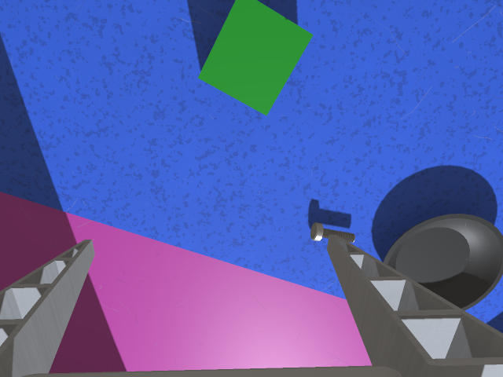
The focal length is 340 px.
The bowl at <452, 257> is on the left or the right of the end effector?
Right
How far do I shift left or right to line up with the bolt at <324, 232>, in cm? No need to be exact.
Right by 7 cm
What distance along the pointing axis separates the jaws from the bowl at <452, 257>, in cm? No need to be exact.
Approximately 7 cm
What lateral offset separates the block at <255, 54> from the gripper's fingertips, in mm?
Right by 20 mm
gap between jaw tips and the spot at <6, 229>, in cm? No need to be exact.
Approximately 16 cm
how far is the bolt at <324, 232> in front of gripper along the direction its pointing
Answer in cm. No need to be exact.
Approximately 7 cm
